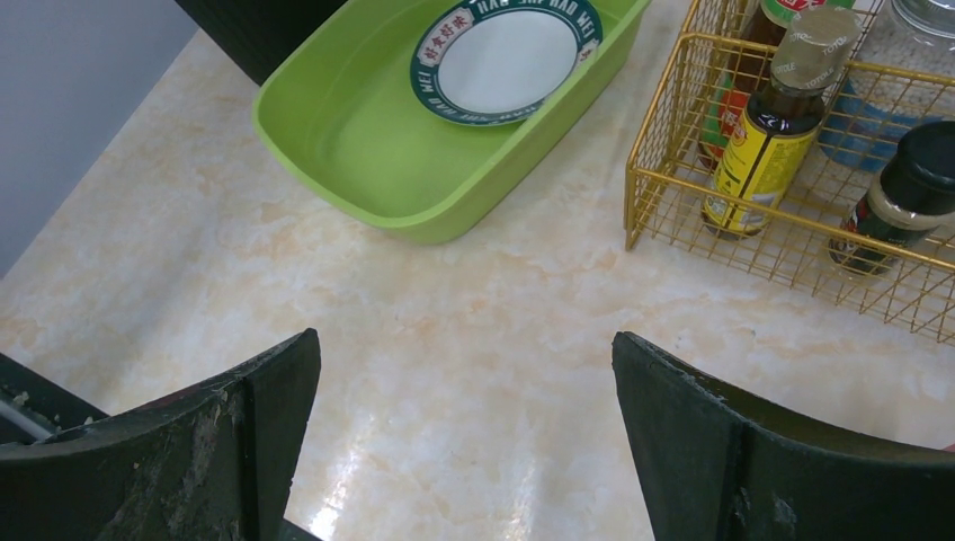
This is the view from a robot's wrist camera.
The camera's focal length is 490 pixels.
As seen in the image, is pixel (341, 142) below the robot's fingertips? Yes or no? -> No.
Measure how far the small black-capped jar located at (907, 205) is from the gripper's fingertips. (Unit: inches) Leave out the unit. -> 9.6
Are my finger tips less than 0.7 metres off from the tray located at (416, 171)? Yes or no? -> Yes.
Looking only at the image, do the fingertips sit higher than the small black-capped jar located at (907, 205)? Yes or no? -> No.
